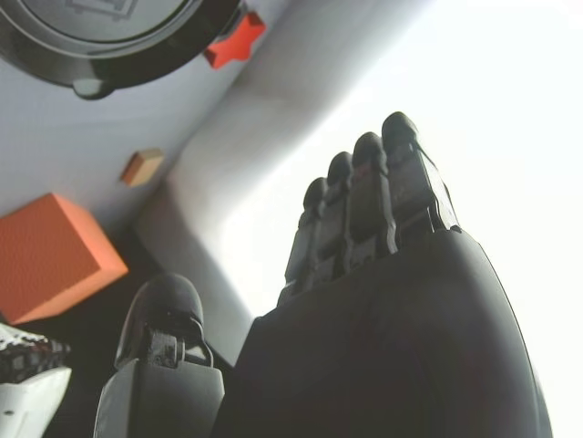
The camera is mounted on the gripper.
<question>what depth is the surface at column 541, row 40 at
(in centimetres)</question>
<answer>26.2 centimetres</answer>
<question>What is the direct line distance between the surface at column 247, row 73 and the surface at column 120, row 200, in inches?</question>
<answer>10.9 inches</answer>
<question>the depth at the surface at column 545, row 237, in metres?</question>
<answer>0.347 metres</answer>
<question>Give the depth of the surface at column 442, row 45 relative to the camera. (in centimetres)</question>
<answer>28.7 centimetres</answer>
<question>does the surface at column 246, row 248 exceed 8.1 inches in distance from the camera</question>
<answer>yes</answer>
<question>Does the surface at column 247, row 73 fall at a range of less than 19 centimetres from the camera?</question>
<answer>no</answer>
